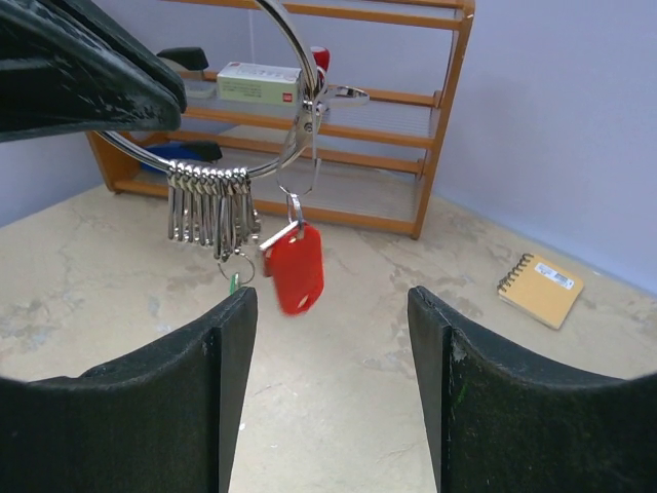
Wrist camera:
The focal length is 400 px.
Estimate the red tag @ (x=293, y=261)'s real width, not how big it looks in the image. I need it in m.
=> 0.019
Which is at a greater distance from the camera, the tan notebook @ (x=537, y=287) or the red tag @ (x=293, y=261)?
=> tan notebook
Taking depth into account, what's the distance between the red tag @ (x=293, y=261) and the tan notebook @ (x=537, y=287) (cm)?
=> 47.6
